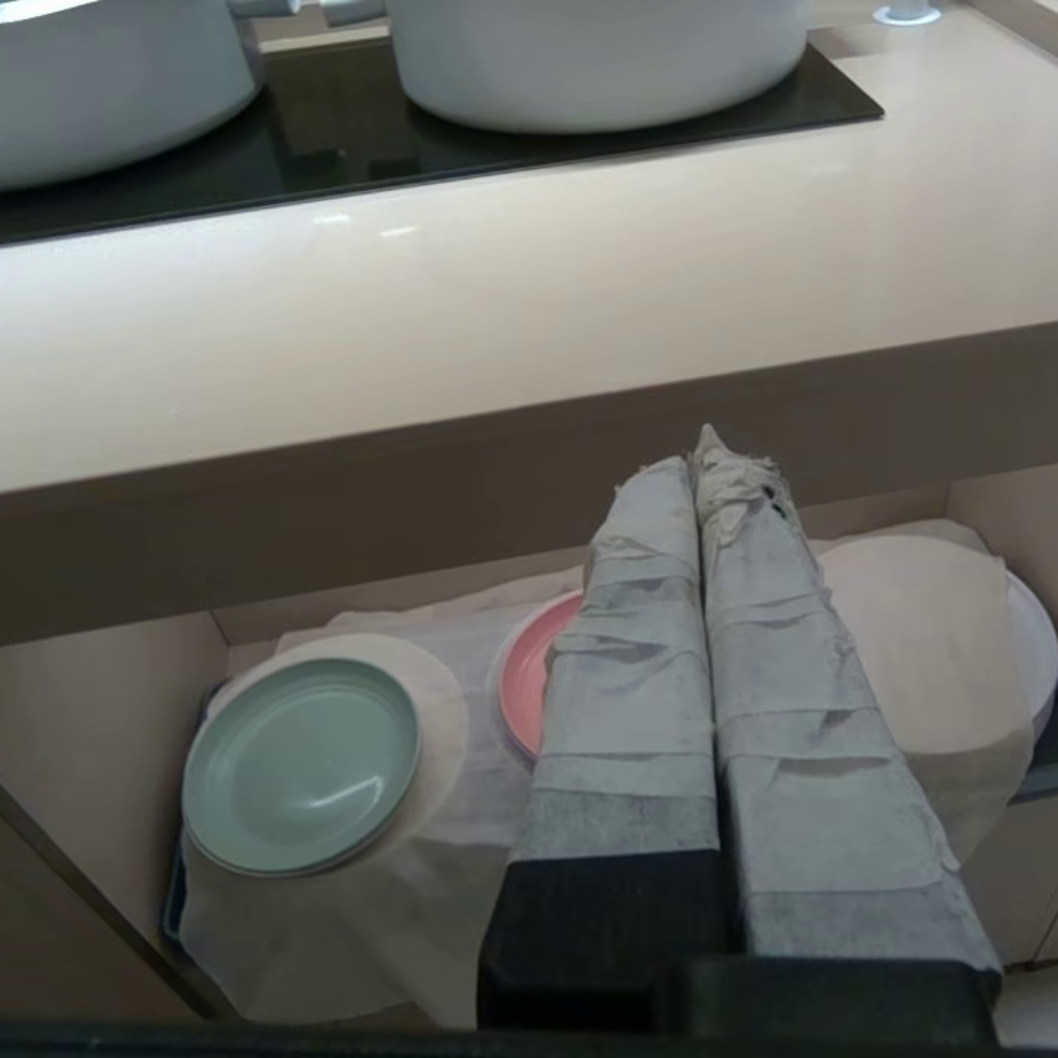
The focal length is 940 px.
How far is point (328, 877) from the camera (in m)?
0.71
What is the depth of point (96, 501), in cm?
41.2
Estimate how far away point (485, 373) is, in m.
0.44
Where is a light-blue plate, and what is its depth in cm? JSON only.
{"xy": [301, 758], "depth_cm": 77.2}
